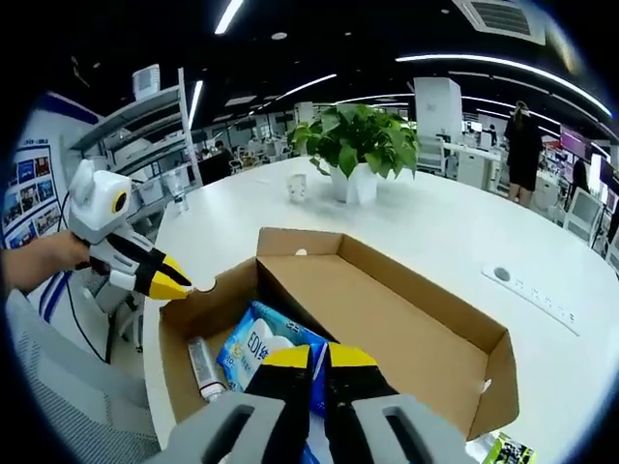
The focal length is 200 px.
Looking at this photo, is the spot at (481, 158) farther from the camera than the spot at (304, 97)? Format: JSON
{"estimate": false}
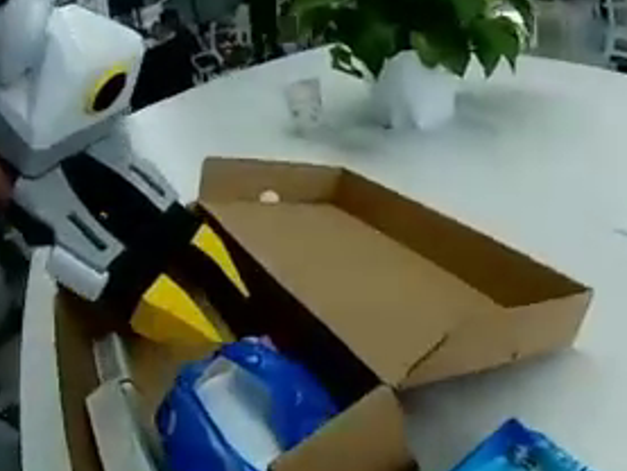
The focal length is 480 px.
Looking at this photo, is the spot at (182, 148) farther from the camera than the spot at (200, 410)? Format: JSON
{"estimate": true}
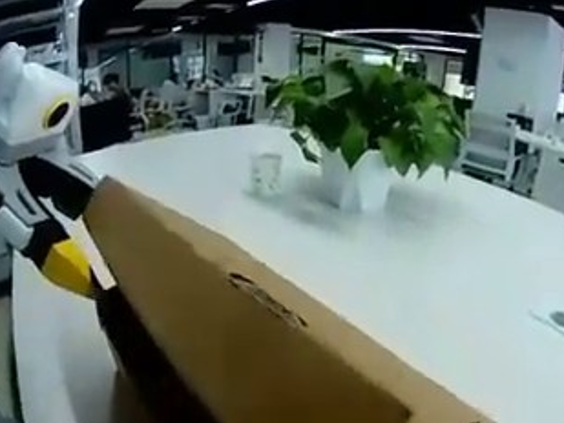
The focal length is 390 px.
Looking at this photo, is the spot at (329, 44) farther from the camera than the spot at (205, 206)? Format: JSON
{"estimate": true}
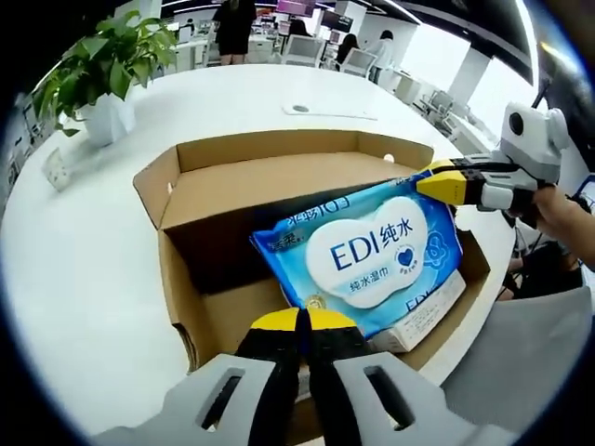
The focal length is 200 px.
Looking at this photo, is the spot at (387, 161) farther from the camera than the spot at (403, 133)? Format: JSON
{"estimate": false}
